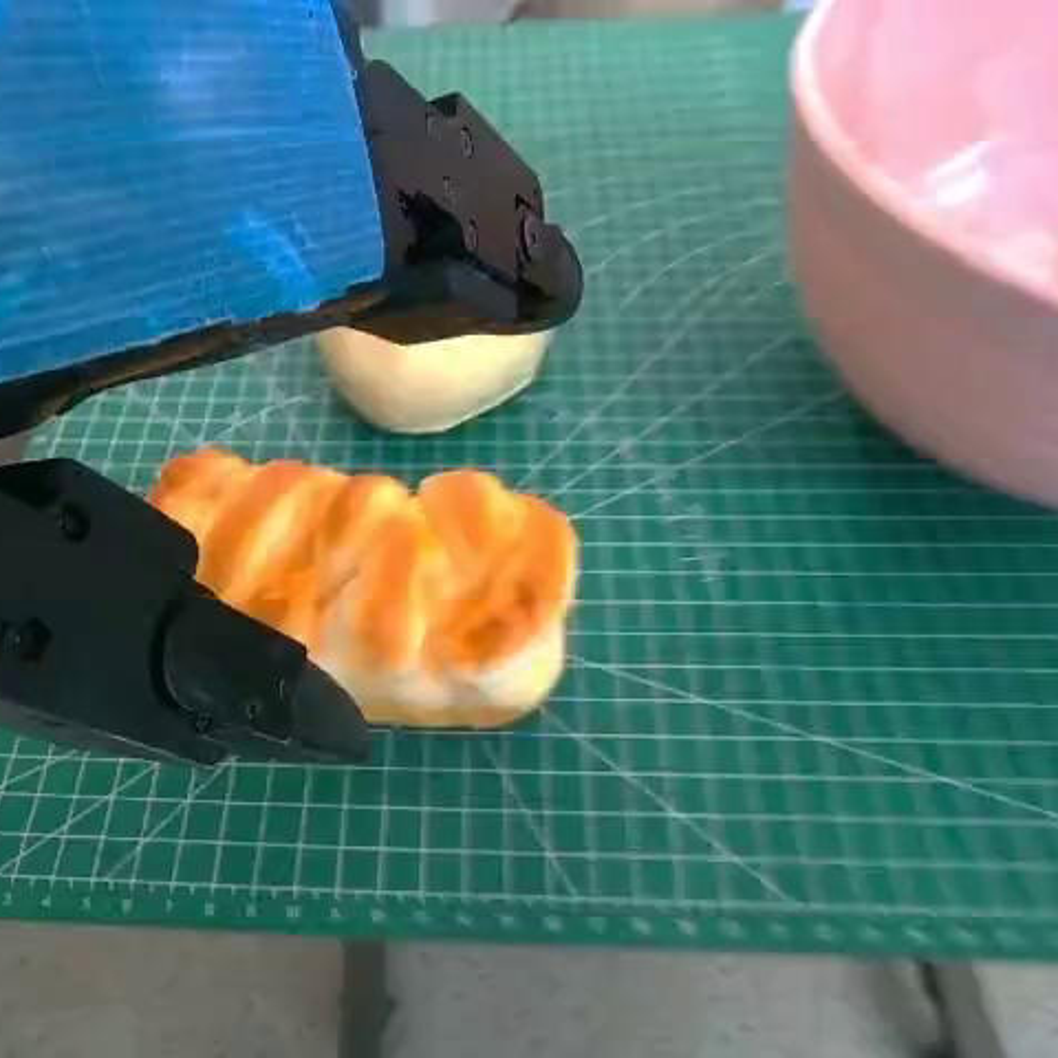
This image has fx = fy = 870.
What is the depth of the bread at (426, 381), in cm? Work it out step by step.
Actual size ≈ 6.1 cm
Edge pixels: (330, 380), (526, 384)
Size in the image = √((526 - 330)² + (384 - 380)²) = 196 px
Depth = focal length · actual size / size in the image = 870 · 6.1 / 196 = 27.1 cm
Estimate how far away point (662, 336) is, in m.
0.29
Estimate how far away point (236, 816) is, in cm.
20.5
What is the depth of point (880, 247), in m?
0.18
